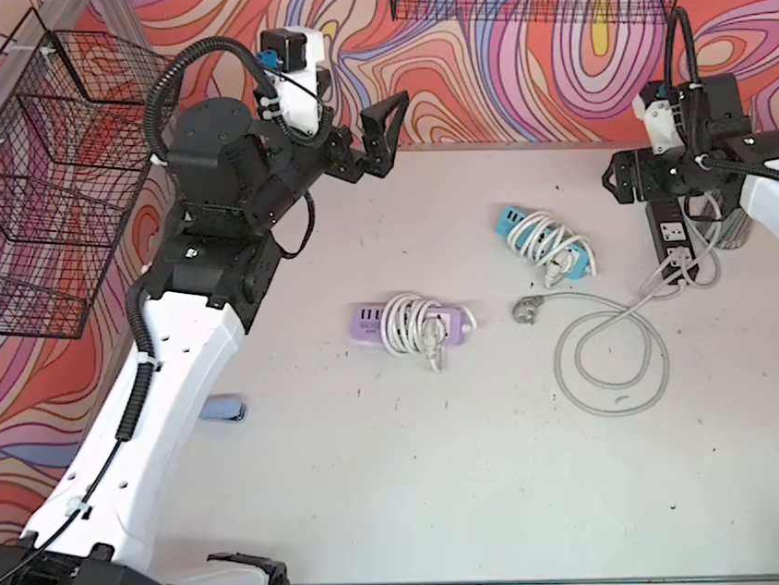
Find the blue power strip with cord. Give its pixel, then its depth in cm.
(562, 256), 99.6 cm
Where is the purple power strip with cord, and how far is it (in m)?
(407, 323), 0.925 m
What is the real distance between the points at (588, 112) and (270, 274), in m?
0.781
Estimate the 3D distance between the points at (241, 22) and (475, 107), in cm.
40.9
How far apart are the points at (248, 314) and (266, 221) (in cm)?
8.3
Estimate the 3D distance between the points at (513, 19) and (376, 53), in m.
0.233
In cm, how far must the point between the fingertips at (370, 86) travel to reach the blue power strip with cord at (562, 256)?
43.2
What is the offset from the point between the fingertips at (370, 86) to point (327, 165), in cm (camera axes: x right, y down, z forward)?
-3.0, 8.5, -6.2
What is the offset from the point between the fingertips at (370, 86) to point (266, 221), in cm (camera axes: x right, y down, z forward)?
-7.0, 13.5, -11.2
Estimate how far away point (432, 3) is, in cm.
104.9
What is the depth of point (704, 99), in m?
0.727
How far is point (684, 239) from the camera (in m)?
1.057
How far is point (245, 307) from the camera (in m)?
0.527
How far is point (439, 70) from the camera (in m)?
1.146
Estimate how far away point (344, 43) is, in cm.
109.9
